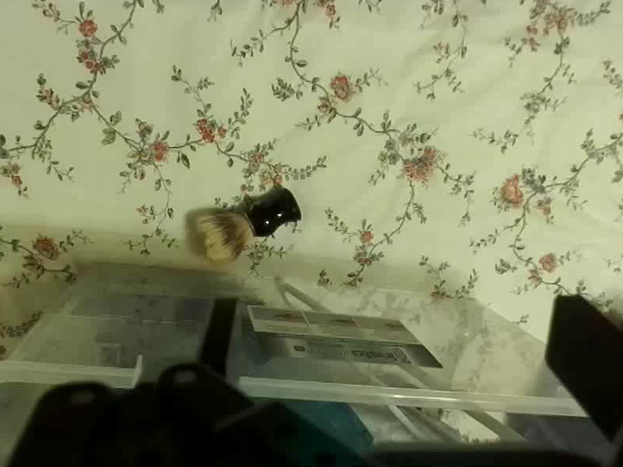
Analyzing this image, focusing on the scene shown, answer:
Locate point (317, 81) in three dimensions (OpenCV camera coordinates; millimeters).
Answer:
(6, -147, 563)

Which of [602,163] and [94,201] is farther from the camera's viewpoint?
[602,163]

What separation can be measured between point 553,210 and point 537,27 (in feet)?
0.662

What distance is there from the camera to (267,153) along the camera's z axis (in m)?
0.576

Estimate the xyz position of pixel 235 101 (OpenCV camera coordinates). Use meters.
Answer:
(-0.073, -0.126, 0.550)

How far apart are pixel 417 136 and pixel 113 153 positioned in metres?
0.304

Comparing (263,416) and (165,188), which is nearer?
(263,416)

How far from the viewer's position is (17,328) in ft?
1.870

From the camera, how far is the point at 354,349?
475 millimetres

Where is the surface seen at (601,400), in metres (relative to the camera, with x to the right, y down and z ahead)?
(0.068, 0.039, 0.137)

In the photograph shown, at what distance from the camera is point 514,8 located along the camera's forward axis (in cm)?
58.8

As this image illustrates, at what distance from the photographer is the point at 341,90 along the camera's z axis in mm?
571

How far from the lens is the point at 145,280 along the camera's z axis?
57.4cm

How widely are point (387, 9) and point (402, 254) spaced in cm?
25.5

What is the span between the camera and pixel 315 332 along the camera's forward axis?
1.620 ft

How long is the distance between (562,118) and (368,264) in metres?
0.260

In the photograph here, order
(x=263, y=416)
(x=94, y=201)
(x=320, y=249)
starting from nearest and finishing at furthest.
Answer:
(x=263, y=416)
(x=94, y=201)
(x=320, y=249)

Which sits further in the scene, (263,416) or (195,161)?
(195,161)

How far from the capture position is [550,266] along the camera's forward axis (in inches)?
27.38

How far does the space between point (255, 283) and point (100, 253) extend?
16.2cm

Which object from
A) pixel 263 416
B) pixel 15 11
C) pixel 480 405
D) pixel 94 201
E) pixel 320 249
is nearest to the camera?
pixel 263 416

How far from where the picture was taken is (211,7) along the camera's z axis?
51.9cm

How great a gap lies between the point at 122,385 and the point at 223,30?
0.331m
